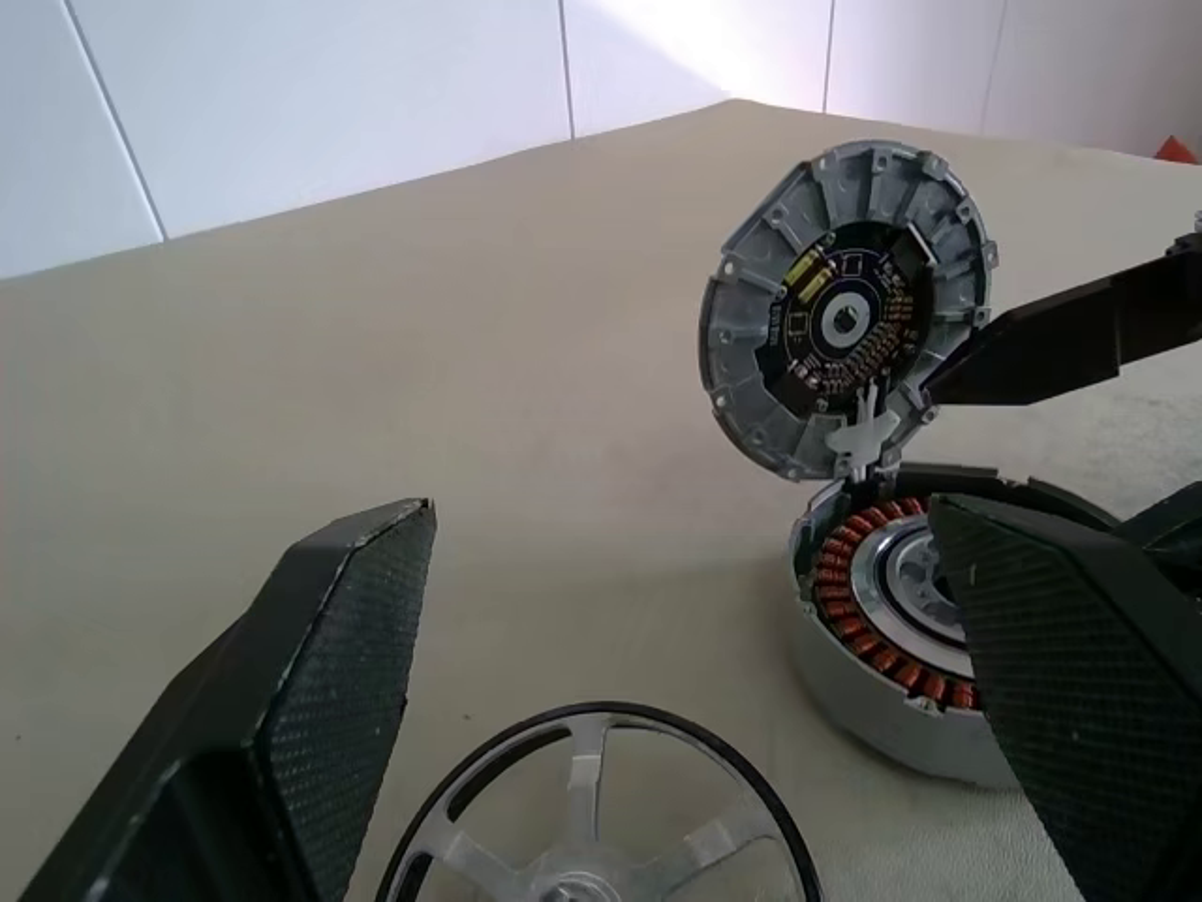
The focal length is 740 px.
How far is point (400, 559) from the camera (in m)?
0.089
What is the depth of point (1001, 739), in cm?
8.6
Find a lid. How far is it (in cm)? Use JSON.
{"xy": [853, 280], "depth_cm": 18.0}
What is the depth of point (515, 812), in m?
0.156
